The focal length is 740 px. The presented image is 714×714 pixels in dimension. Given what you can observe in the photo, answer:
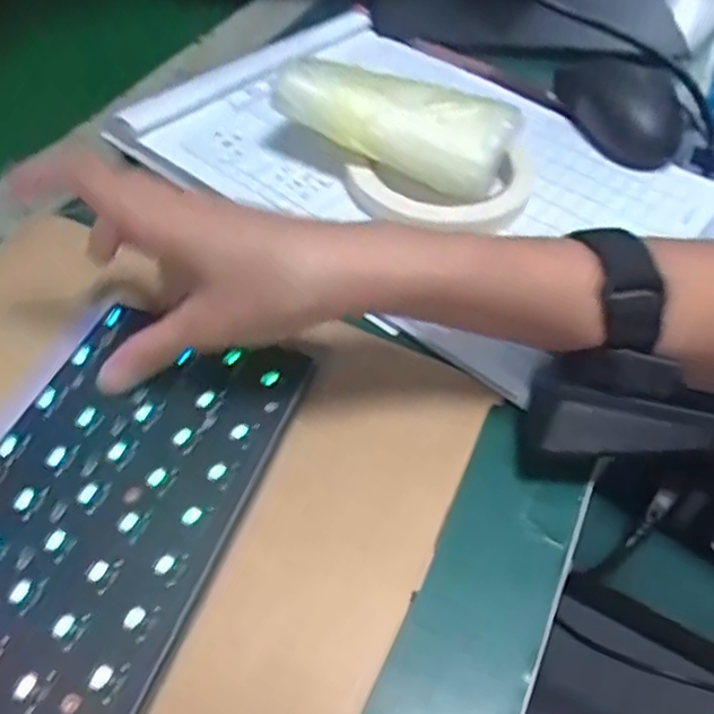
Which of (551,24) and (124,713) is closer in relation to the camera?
(124,713)

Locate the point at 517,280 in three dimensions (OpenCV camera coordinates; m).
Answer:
(0.059, -0.028, 0.270)

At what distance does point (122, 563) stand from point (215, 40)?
41.8 centimetres

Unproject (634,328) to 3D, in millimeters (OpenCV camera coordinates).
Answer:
(107, -11, 283)

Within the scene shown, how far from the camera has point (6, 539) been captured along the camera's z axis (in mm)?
246

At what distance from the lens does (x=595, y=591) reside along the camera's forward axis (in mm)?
582

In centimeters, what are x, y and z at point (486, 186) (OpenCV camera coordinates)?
(6.8, -9.0, 38.9)

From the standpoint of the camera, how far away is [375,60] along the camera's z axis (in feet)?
1.742

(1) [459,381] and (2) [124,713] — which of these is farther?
(1) [459,381]

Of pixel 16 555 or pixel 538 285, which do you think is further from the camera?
pixel 538 285

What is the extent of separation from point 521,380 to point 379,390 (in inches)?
2.54

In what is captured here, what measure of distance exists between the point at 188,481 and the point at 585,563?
0.412 m

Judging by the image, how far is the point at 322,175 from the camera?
41.2 cm

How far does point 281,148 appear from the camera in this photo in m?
0.423

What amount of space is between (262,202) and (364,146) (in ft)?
0.204

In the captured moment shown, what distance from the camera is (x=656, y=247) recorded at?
0.974 feet

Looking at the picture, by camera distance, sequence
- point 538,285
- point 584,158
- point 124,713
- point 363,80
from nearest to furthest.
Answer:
1. point 124,713
2. point 538,285
3. point 363,80
4. point 584,158

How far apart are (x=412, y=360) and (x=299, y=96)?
166mm

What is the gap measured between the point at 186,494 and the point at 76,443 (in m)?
0.048

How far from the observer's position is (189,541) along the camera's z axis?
0.813 ft

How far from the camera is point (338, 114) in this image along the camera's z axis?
390mm

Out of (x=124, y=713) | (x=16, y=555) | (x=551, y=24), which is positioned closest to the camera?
(x=124, y=713)

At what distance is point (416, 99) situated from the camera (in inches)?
15.66
